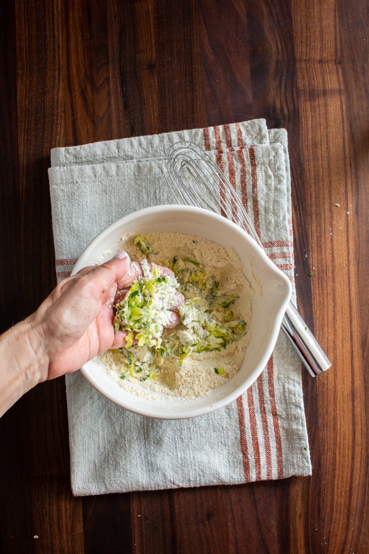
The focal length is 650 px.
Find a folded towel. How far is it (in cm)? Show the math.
Pixel: (225, 429)
Edge pixels: (167, 133), (195, 485)
Apparent span = sqrt((195 - 167)**2 + (485 - 133)**2) = 353 px
Actual span ~ 43.6 cm
Depth = focal length * actual span / apparent span = 650 * 43.6 / 353 = 80.3 cm
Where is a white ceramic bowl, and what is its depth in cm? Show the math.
Pixel: (260, 308)
Edge pixels: (193, 416), (200, 208)
Apparent span = sqrt((200 - 193)**2 + (416 - 208)**2) = 208 px
Actual span ~ 23.1 cm
Depth = focal length * actual span / apparent span = 650 * 23.1 / 208 = 72.2 cm
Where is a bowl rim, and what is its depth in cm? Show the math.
Pixel: (271, 337)
Edge pixels: (165, 205), (210, 411)
Apparent span = sqrt((210 - 165)**2 + (411 - 205)**2) = 211 px
Actual span ~ 23.0 cm
Depth = focal length * actual span / apparent span = 650 * 23.0 / 211 = 70.9 cm
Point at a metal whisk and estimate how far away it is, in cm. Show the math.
Pixel: (226, 203)
Edge pixels: (175, 143), (324, 370)
Apparent span = sqrt((324 - 175)**2 + (370 - 143)**2) = 272 px
Actual span ~ 33.7 cm
Depth = focal length * actual span / apparent span = 650 * 33.7 / 272 = 80.5 cm
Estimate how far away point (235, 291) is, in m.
0.767
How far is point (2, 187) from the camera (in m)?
0.854
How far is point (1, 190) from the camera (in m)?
0.854
